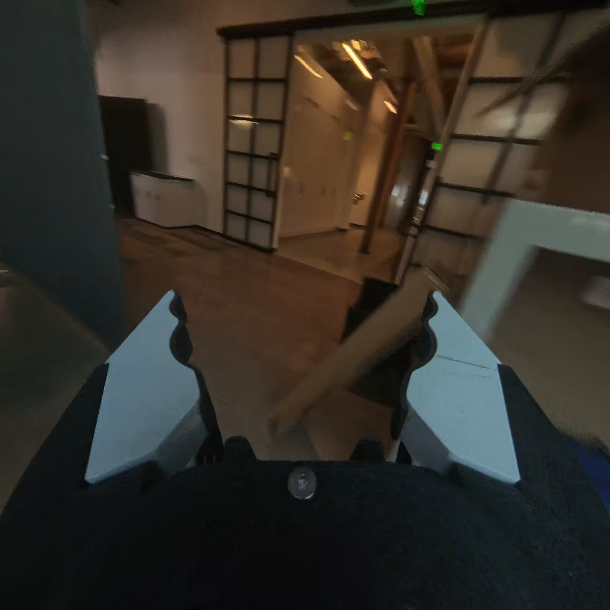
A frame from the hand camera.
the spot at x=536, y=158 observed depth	0.893 metres
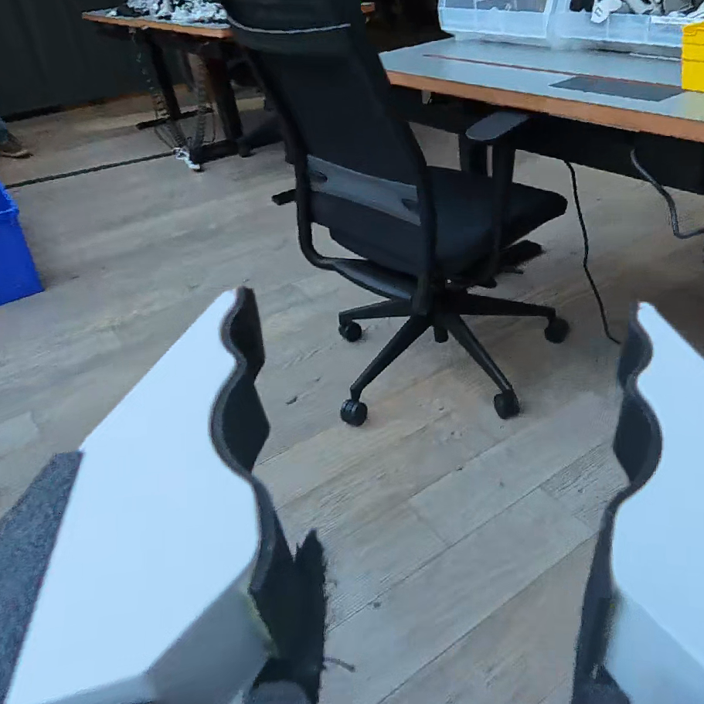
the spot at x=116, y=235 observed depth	3.064 metres
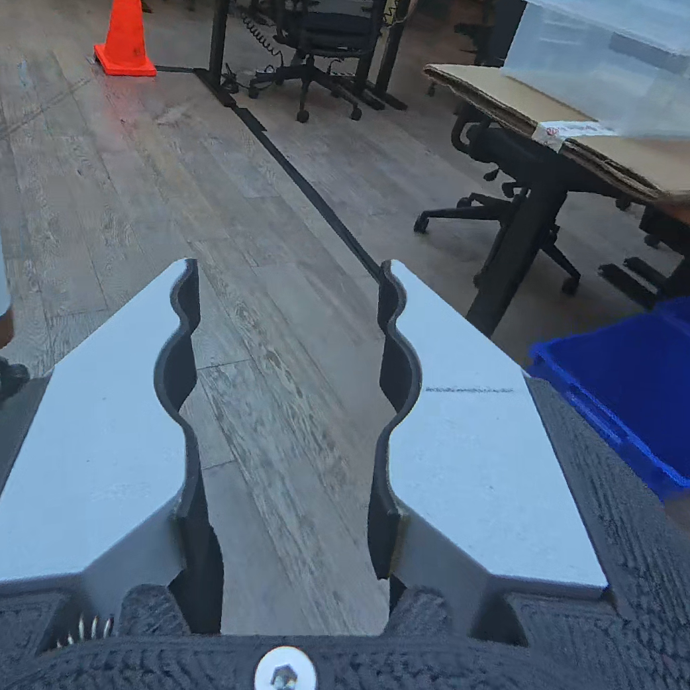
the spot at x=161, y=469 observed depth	0.075 metres
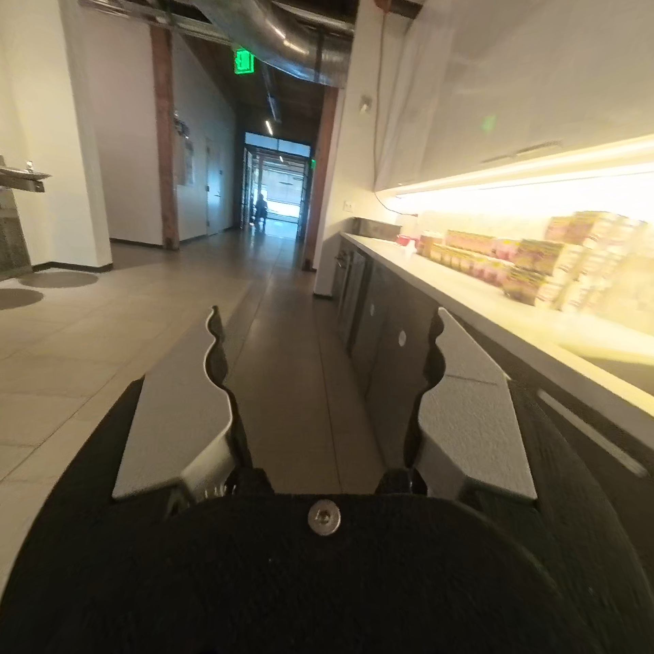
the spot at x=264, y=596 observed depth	0.041 metres
